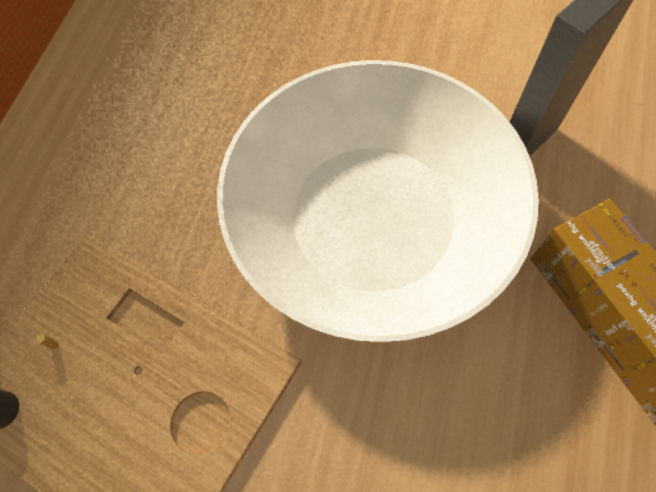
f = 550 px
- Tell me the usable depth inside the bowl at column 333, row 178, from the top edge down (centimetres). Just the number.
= 5
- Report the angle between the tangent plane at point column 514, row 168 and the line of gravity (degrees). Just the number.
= 37
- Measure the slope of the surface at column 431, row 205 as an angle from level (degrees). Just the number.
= 0
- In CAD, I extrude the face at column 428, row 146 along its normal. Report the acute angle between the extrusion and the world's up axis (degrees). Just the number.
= 43
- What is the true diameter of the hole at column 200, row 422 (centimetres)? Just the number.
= 4
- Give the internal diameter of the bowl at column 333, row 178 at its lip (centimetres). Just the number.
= 20
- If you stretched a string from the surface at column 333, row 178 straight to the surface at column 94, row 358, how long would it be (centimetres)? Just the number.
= 21
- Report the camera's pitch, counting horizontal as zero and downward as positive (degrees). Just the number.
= 66
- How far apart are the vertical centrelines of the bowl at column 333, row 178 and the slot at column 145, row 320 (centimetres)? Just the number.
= 18
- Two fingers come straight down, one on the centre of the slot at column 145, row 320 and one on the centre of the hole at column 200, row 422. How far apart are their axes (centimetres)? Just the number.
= 8
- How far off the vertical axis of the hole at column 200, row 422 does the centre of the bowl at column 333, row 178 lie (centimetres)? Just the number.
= 19
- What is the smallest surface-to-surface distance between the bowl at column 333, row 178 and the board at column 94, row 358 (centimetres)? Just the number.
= 4
